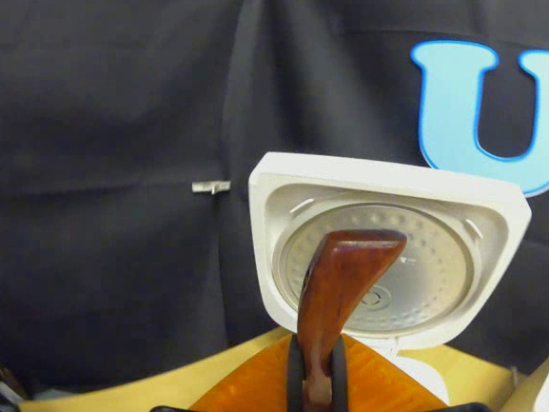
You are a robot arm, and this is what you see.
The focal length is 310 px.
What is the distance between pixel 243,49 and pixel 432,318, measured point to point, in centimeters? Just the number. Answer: 80.5
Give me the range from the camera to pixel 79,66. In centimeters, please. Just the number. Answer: 60.1
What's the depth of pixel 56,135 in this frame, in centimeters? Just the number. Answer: 64.8
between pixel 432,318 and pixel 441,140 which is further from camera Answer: pixel 441,140
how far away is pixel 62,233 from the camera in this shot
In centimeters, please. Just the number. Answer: 71.6
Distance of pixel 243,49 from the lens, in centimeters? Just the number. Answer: 72.4
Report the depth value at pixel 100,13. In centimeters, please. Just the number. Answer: 58.0
